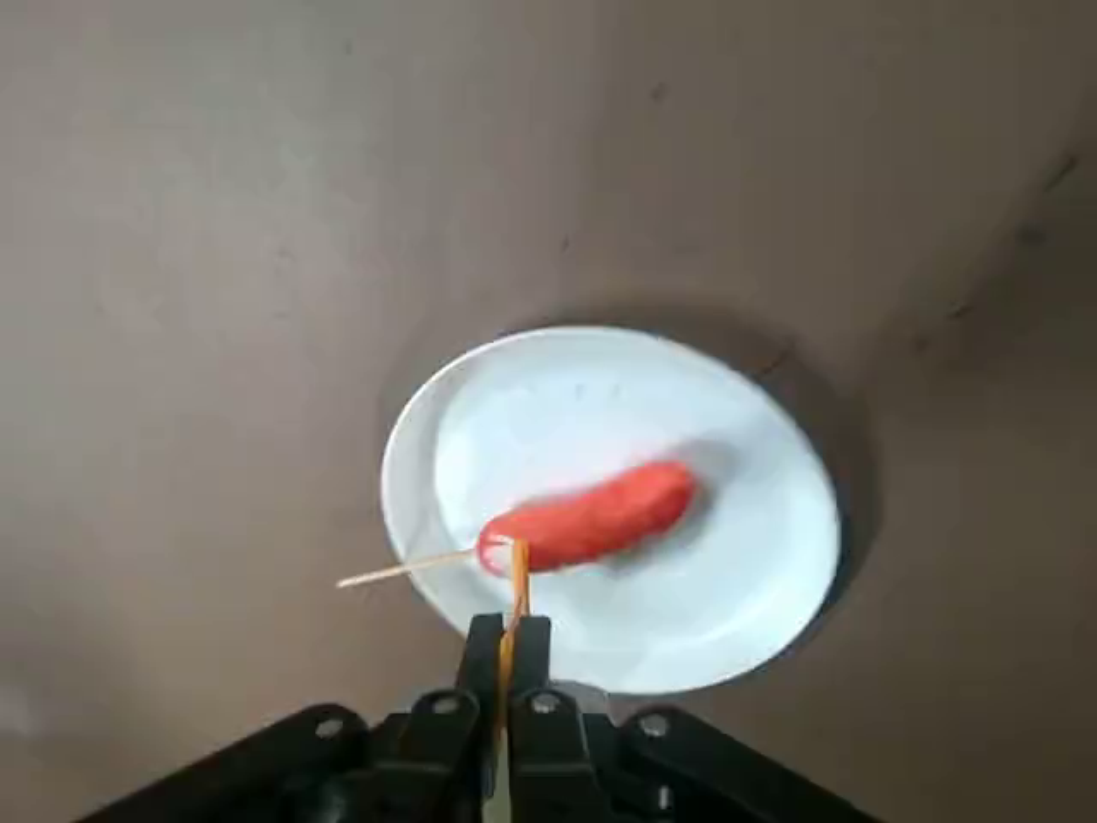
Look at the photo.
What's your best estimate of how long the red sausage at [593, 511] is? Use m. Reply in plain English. Measured along its longest side, the red sausage at [593, 511] is about 0.092 m.
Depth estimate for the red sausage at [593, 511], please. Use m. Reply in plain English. The image puts the red sausage at [593, 511] at a depth of 0.260 m.
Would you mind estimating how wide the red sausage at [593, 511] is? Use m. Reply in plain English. In reality, the red sausage at [593, 511] is 0.030 m wide.
